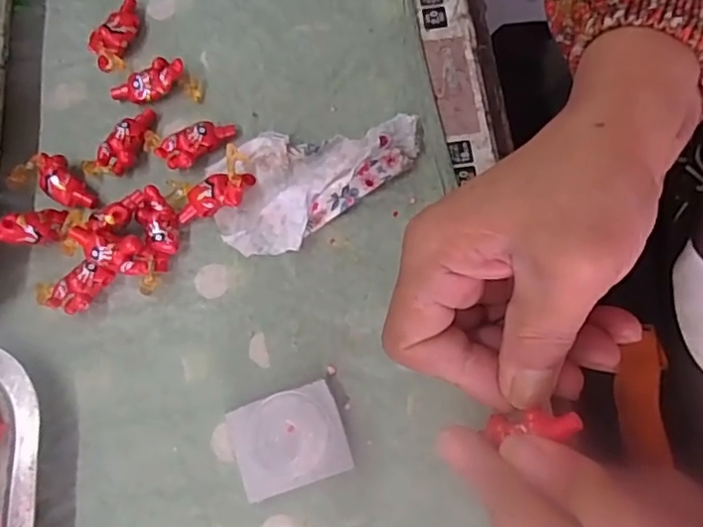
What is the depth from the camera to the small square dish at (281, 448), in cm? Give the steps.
Edges: (234, 459), (341, 421)
Actual span parallel to the image plane ≈ 5.2 cm
Span in the image = √((341 − 234)² + (459 − 421)²) = 114 px
Focal length ≈ 600 px
Depth = focal length × actual span ÷ span in the image = 600 × 5.2 ÷ 114 = 27.4 cm
